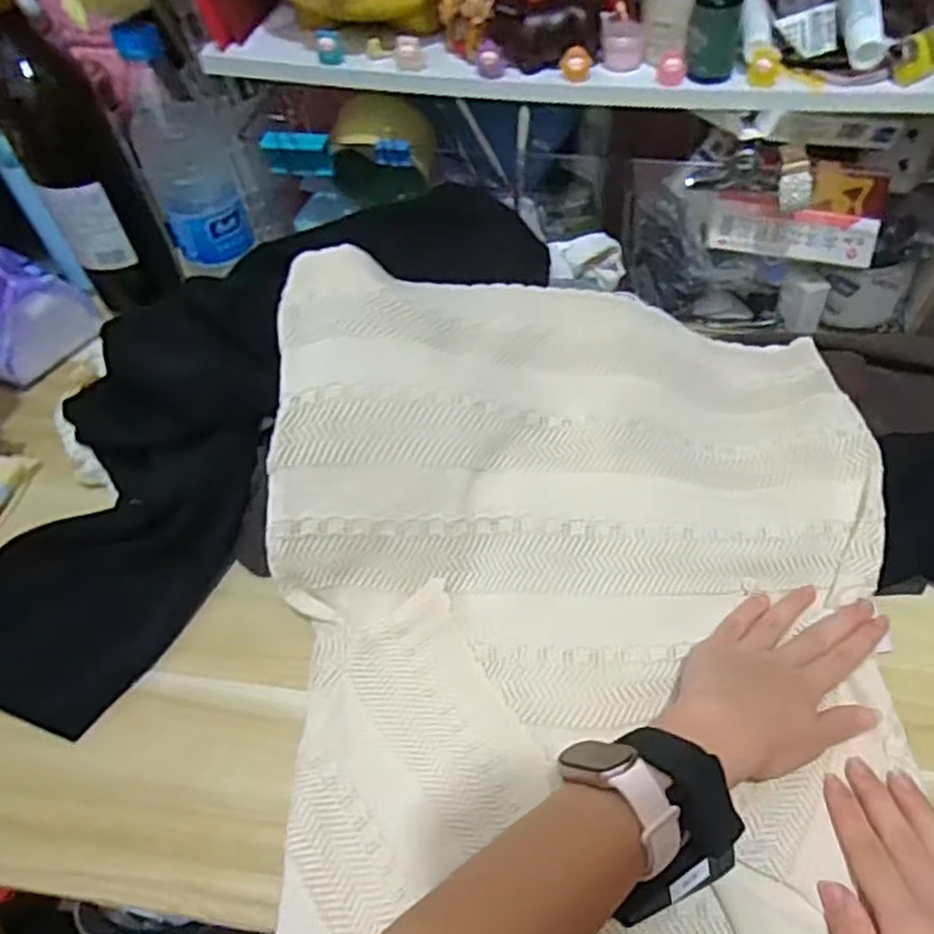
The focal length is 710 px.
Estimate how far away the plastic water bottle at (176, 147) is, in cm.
55.6
